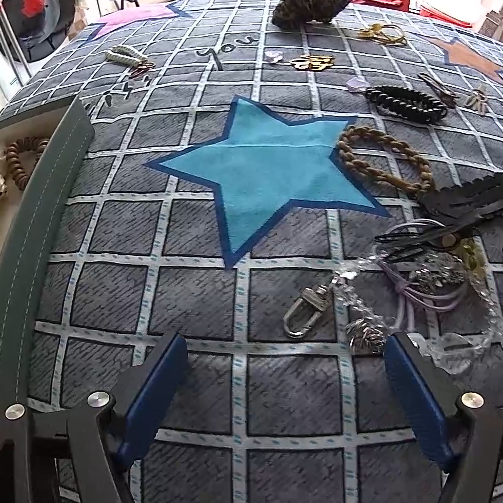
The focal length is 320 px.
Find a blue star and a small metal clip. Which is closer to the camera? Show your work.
Blue star: pixel (268, 165), depth ≈ 17.5 cm
Small metal clip: pixel (314, 298), depth ≈ 13.4 cm
Compare the depths: 13.4 < 17.5
Closer to the camera: small metal clip
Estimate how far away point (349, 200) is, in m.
0.164
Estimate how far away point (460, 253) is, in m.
0.138
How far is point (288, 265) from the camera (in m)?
0.143
